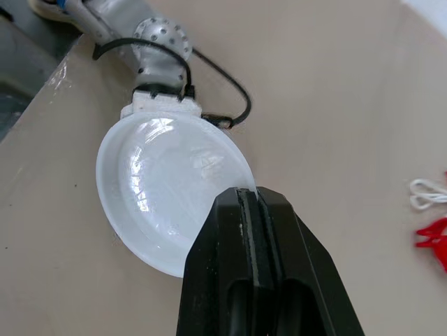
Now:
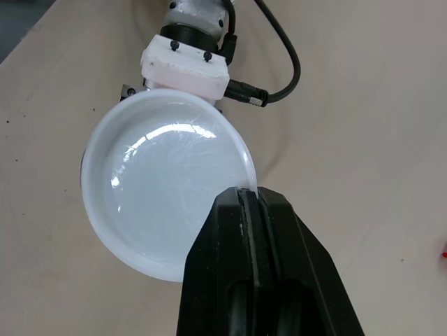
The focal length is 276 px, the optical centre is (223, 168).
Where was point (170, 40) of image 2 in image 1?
[149, 92]
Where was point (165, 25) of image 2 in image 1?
[137, 86]
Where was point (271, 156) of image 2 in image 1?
hidden
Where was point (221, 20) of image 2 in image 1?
[180, 75]
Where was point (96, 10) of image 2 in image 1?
[72, 87]
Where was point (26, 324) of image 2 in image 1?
out of view
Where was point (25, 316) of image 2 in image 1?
out of view
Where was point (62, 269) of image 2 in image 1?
out of view
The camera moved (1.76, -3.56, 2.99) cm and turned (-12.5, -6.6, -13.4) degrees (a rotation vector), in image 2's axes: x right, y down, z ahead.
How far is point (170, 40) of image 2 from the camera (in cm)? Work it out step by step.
Match in image 1: (149, 92)
Lens distortion: small
With the camera's turn undone = (149, 92) rotated by (12.5, 6.6, 13.4) degrees = (205, 12)
Parallax in x = 205 - 170 = 35 px
Pixels from centre = 205 - 223 = -18 px
Depth = (focal length * move right - pixels from centre * move ahead) / parallax = (276 * 1.76 - (-18) * 2.99) / 35 = (485.76 - (-53.82)) / 35 = 539.58 / 35 = 15.4 cm
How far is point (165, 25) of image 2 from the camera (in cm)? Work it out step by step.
Match in image 1: (137, 86)
Lens distortion: small
With the camera's turn undone = (137, 86) rotated by (12.5, 6.6, 13.4) degrees = (194, 2)
Parallax in x = 194 - 165 = 29 px
Pixels from centre = 194 - 223 = -29 px
Depth = (focal length * move right - pixels from centre * move ahead) / parallax = (276 * 1.76 - (-29) * 2.99) / 29 = (485.76 - (-86.71)) / 29 = 572.47 / 29 = 19.7 cm
